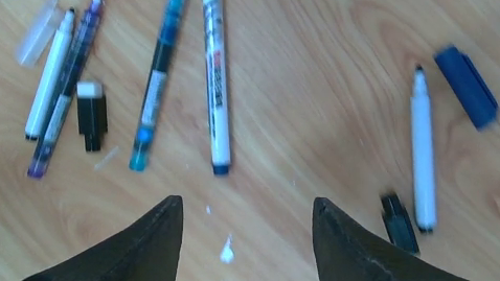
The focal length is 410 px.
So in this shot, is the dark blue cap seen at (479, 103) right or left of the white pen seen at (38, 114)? right
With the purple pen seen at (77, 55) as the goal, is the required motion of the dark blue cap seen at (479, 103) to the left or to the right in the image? left
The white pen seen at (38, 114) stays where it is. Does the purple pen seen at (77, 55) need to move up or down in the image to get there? down
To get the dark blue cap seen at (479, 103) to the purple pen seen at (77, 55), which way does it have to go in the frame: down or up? up
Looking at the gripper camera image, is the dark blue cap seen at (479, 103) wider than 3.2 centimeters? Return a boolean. False
